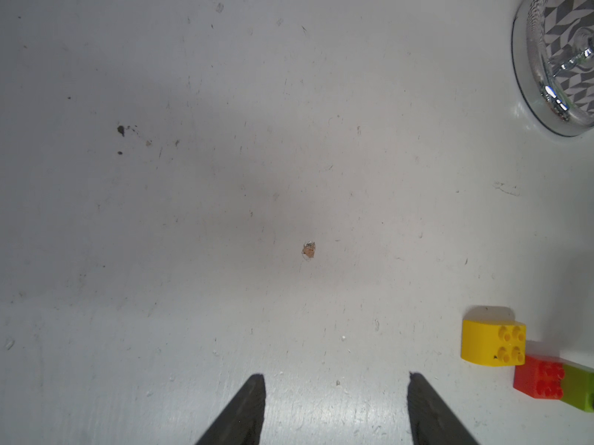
Prompt: Report the depth value at point (101, 251).
Response: 15.6 cm.

Prompt: Given point (502, 205) and point (371, 339), return the one closer to the camera.
Response: Point (371, 339).

Prompt: What's the camera's distance to point (510, 355)?
Response: 18.8 cm.

Prompt: In this picture, how far from the camera is point (97, 40)?
Response: 16.8 cm.

